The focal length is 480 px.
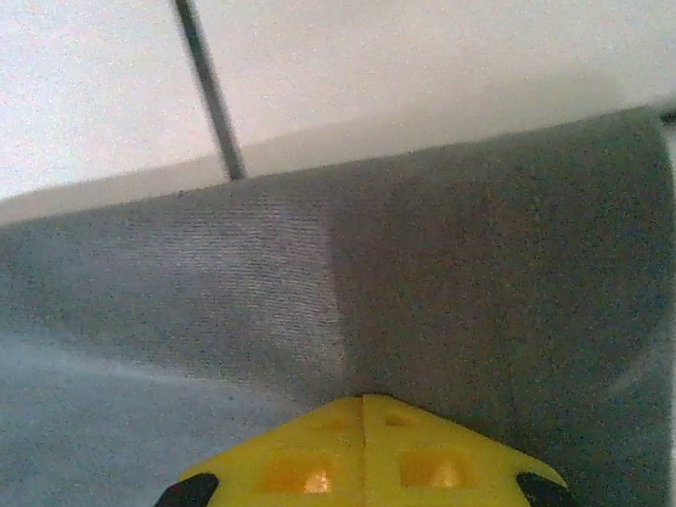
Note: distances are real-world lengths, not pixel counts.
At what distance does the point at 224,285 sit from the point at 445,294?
0.040 meters

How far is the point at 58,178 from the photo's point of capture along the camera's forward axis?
0.358ft

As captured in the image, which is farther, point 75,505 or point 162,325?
point 75,505

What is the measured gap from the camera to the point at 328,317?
0.275ft

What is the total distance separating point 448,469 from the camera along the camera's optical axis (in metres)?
0.070

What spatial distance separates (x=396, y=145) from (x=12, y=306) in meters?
0.099

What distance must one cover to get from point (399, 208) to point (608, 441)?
0.052m

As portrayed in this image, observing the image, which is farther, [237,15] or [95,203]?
[95,203]

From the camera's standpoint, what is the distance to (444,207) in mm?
74

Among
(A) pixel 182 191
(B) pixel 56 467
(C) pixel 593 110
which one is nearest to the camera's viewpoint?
(C) pixel 593 110

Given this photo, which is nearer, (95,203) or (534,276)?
(534,276)

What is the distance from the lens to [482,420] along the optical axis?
8.0 centimetres

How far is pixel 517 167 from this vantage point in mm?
70

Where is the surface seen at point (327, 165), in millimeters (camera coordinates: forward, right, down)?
(85, -2, -15)

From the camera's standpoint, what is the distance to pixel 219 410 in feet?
0.323

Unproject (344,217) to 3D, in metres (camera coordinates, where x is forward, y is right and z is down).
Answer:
(0.079, 0.001, -0.006)

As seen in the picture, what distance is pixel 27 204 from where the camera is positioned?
114mm

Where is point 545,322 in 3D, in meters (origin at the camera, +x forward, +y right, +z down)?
(0.074, 0.033, 0.011)

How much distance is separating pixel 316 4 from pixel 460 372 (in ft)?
0.219

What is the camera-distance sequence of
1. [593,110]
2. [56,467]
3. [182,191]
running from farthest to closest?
[56,467], [182,191], [593,110]

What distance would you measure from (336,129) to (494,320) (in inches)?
1.66

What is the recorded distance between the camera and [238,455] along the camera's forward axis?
0.228ft

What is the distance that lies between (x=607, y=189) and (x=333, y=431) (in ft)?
0.180
